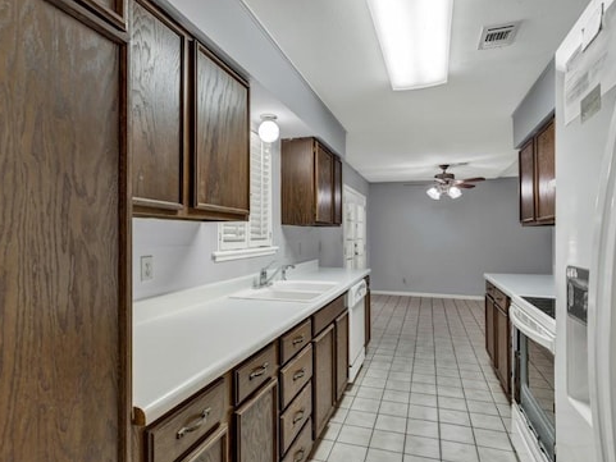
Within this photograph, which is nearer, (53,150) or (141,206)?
(53,150)

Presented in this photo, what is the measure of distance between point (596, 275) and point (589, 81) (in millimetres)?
465

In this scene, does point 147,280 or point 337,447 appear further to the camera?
point 337,447

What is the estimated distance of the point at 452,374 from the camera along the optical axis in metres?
3.32

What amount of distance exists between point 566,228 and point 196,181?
49.8 inches

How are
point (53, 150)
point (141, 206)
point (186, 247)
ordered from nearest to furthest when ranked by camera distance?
point (53, 150) < point (141, 206) < point (186, 247)

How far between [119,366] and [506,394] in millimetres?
2908

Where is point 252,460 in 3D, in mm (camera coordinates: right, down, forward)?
(-201, 845, 1342)

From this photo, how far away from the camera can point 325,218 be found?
3436 millimetres

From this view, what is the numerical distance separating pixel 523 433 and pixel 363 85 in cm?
237

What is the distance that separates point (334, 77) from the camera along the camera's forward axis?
2.55 m

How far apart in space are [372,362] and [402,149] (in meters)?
2.60

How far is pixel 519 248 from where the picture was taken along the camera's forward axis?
22.6ft

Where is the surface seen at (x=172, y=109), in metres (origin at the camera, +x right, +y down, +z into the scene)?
(-0.50, -0.45, 1.39)

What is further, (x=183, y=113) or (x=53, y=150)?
(x=183, y=113)

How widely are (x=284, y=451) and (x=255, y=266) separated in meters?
1.36

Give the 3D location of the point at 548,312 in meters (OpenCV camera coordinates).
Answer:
(1.21, 0.41, 1.80)

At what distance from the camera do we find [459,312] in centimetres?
593

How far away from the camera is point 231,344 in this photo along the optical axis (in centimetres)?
131

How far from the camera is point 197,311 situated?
1898 mm

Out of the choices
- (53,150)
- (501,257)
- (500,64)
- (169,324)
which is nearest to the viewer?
(53,150)

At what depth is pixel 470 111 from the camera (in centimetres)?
322

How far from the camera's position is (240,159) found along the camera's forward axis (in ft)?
6.03
